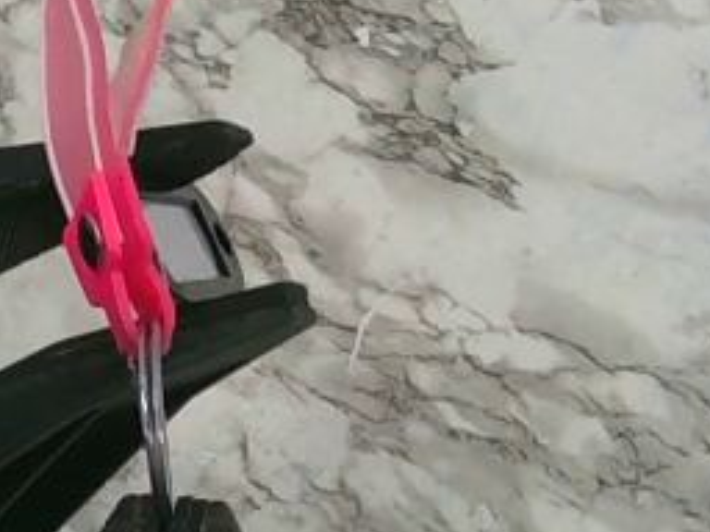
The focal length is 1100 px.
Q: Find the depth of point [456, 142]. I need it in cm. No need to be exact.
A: 43
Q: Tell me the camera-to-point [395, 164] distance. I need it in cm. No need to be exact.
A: 43
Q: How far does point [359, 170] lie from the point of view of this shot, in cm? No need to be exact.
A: 43
